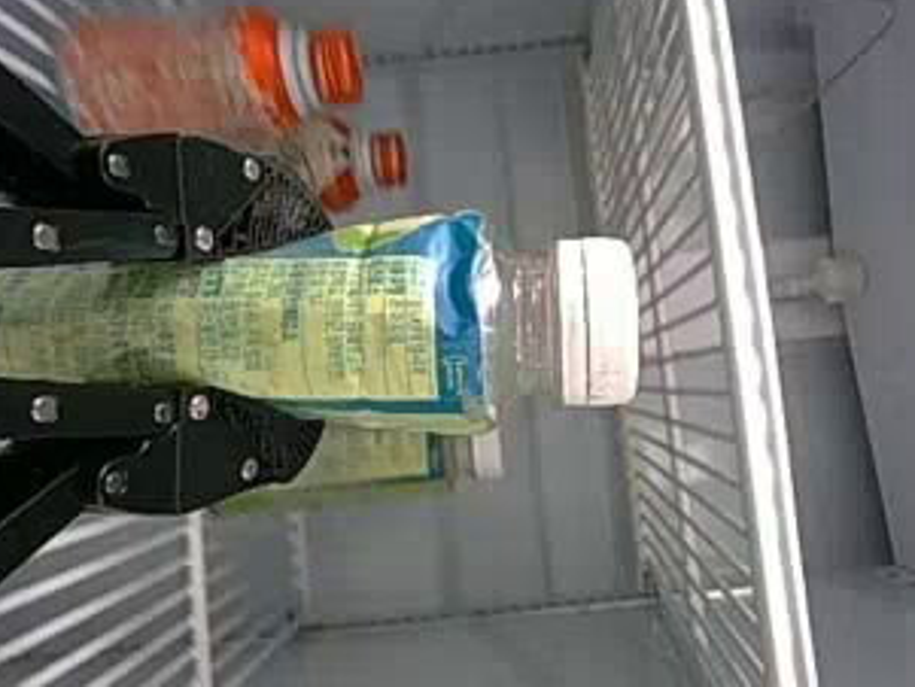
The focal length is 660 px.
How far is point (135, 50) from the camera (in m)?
0.296
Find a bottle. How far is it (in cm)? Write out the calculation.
Pixel: (226, 74)
Edges: (64, 85), (358, 64)
Size in pixels = sqrt((358 - 64)**2 + (85 - 64)**2) = 295 px
True size ~ 13.0 cm
Distance from the camera = focal length * true size / size in pixels = 660 * 13.0 / 295 = 29.1 cm
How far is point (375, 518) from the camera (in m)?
0.561
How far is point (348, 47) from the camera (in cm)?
31.8
